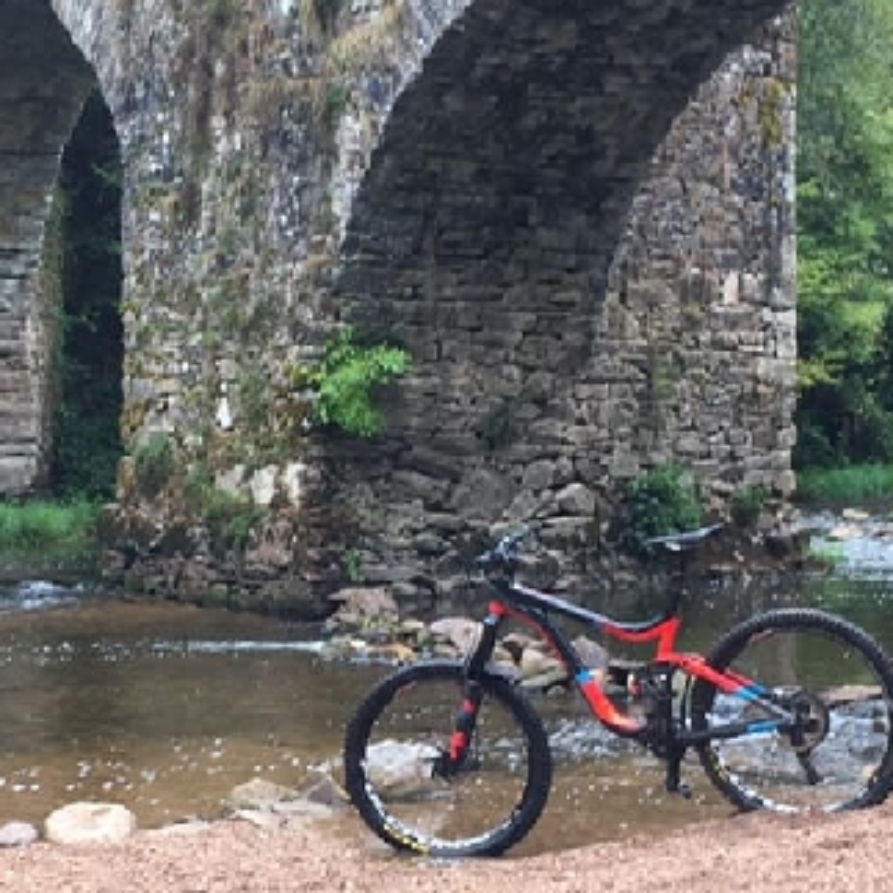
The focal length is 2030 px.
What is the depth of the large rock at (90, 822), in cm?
552.0
